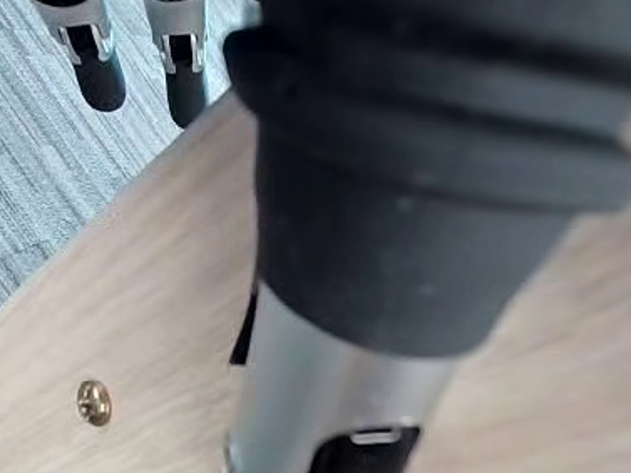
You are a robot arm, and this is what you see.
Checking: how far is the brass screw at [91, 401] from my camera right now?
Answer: I'd say 4.5in.
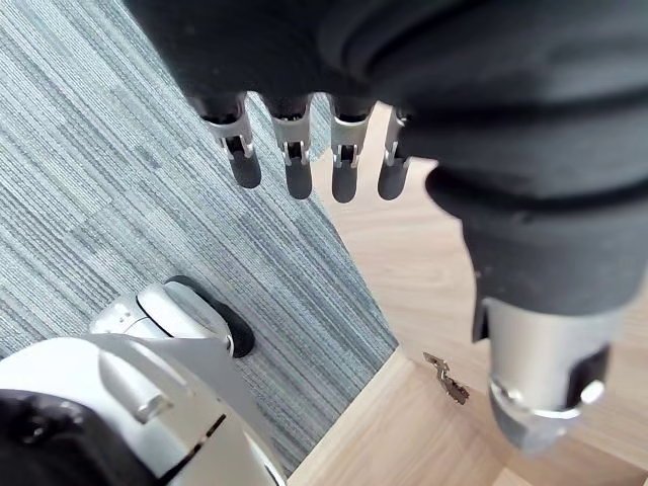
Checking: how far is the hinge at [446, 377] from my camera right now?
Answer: I'd say 21.3in.
